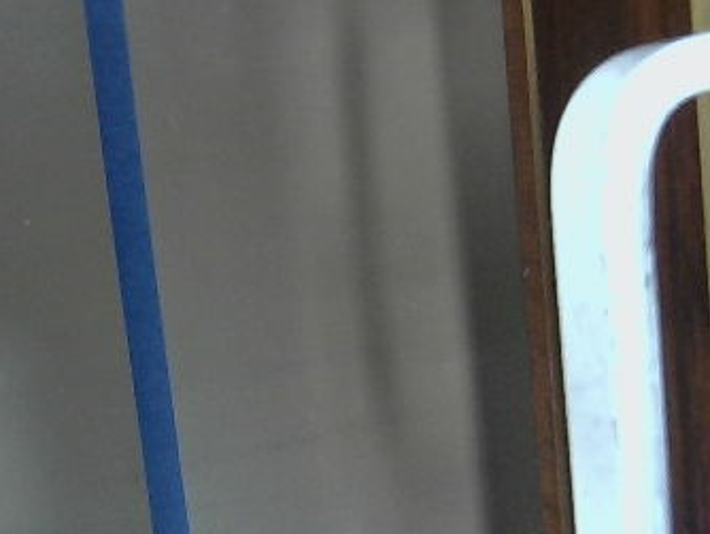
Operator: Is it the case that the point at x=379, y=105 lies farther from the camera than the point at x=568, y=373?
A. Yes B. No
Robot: A.
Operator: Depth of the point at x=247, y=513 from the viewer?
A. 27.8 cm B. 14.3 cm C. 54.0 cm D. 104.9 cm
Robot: A.
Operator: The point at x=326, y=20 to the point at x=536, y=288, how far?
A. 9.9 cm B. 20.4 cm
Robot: A.
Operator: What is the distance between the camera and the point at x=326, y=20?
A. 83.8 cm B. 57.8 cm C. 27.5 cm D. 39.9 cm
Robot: C.
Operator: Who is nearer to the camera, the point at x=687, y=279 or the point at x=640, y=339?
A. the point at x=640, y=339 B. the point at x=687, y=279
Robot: A.
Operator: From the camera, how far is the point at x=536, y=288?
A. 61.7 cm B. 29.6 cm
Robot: B.
